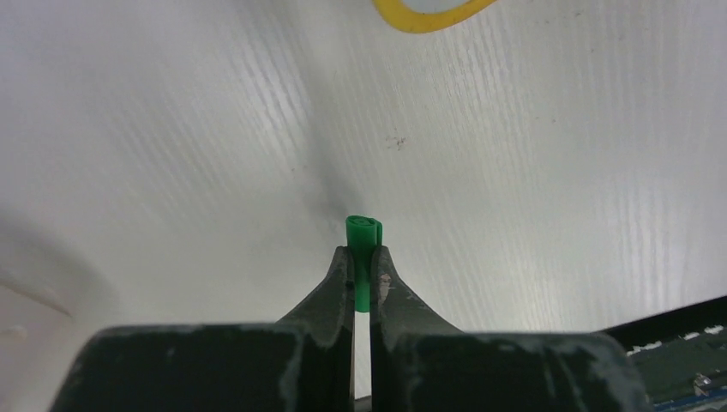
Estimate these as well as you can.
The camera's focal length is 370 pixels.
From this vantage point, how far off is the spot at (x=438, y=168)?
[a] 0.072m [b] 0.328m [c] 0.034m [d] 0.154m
d

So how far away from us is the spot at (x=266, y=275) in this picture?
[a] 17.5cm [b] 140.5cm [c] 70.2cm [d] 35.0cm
a

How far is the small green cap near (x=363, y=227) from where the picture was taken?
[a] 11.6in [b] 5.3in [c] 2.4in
b

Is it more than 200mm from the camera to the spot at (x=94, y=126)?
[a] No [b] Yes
a

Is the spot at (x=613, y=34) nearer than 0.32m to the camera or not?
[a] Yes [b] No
a

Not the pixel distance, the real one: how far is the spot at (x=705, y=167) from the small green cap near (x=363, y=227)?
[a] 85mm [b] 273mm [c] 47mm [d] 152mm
d

